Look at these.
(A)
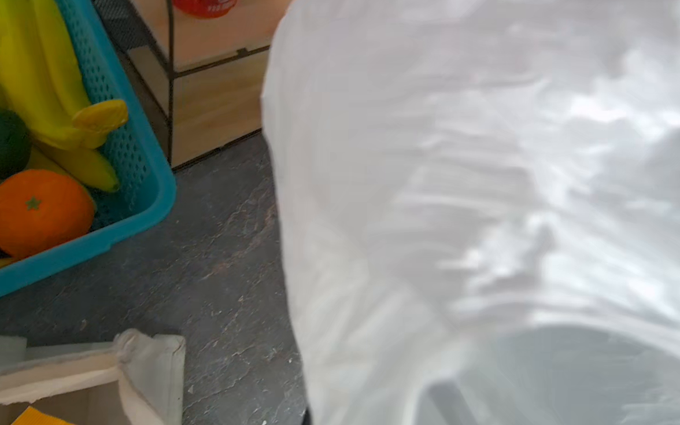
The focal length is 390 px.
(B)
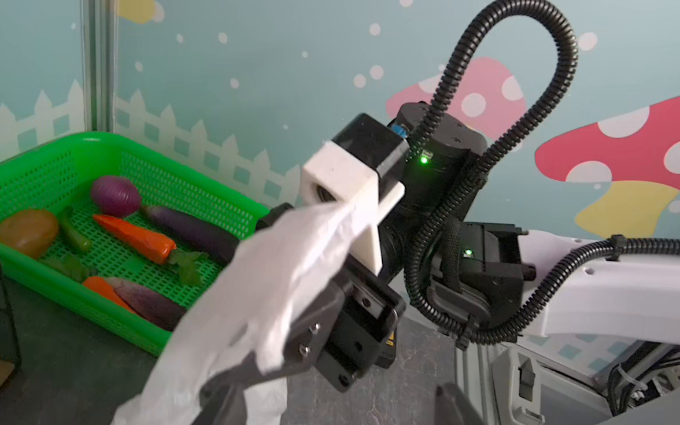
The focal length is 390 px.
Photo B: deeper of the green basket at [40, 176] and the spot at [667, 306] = the green basket at [40, 176]
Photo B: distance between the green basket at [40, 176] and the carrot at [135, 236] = 156 mm
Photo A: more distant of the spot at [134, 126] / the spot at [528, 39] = the spot at [134, 126]
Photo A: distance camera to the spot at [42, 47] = 356 mm
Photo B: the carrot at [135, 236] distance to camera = 584 mm
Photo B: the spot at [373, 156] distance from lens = 174 mm
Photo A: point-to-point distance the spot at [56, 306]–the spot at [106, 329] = 47 mm
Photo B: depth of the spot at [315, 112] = 597 mm
